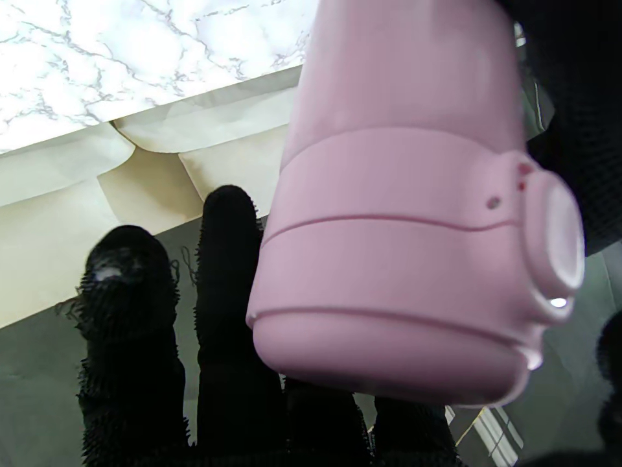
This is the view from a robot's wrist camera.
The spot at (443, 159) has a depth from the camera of 7.1 centimetres.
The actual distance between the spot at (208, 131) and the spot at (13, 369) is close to 41.8 centimetres.
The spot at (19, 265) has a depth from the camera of 45.8 centimetres.
